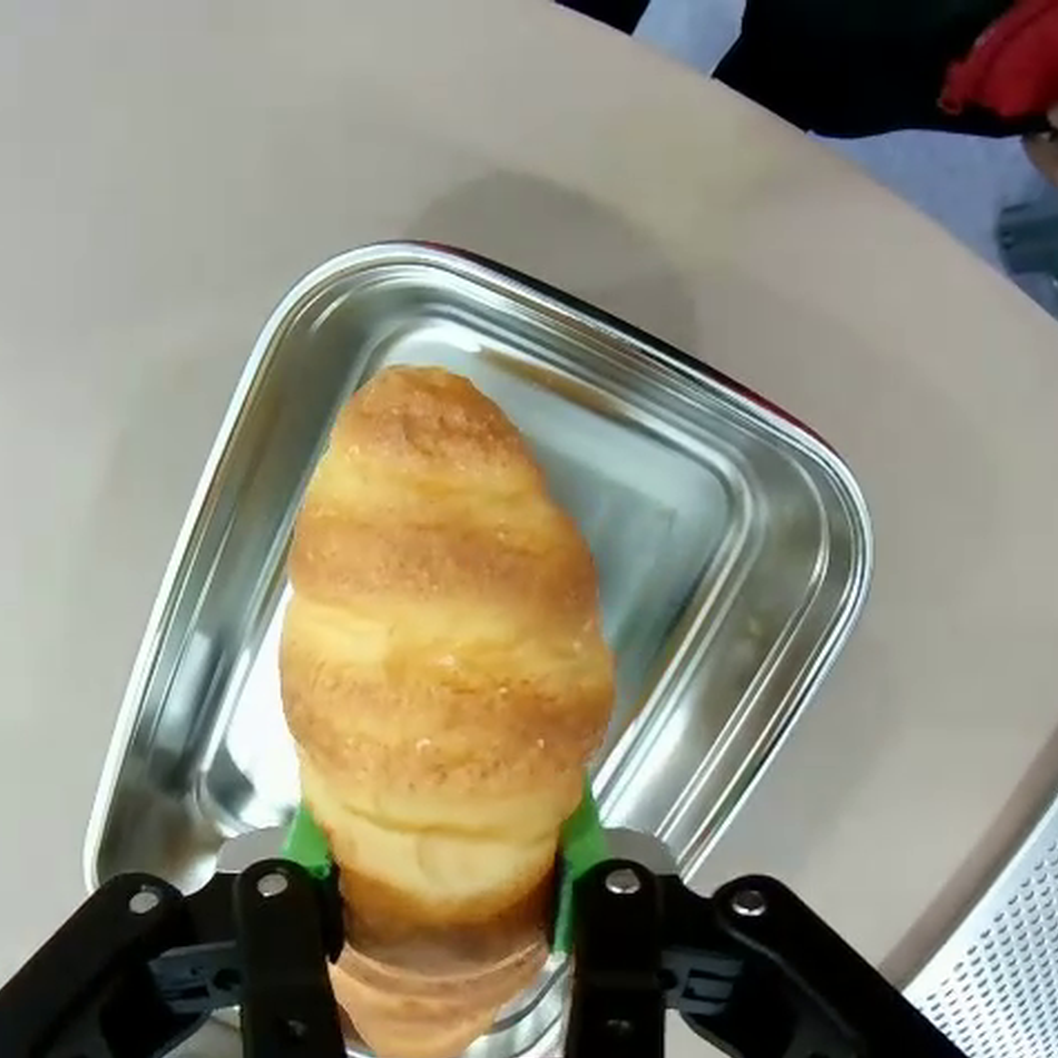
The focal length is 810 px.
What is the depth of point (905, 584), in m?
0.198
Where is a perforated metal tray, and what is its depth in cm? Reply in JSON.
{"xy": [1043, 981], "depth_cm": 22.8}
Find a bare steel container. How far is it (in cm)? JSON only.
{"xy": [722, 517], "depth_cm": 19.4}
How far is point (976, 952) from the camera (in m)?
0.225
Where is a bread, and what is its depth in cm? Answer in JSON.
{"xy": [444, 655], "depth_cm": 10.5}
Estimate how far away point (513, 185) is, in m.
0.182
